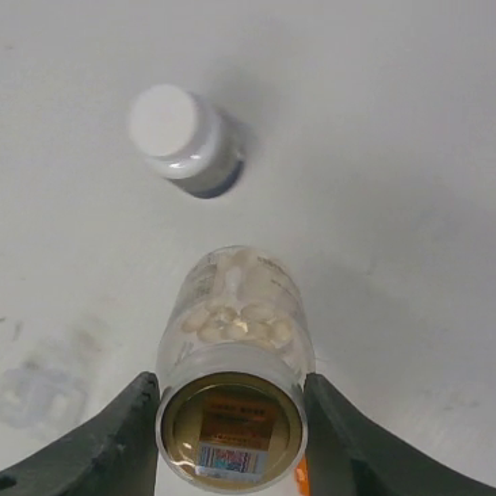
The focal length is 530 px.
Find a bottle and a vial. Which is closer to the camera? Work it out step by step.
Bottle: at (235, 359), depth ≈ 13.3 cm
Vial: at (187, 141), depth ≈ 27.6 cm
Comparison: 13.3 < 27.6
Closer: bottle
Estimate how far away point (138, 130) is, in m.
0.28
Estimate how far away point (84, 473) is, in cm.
7.9
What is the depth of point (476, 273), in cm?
32.2
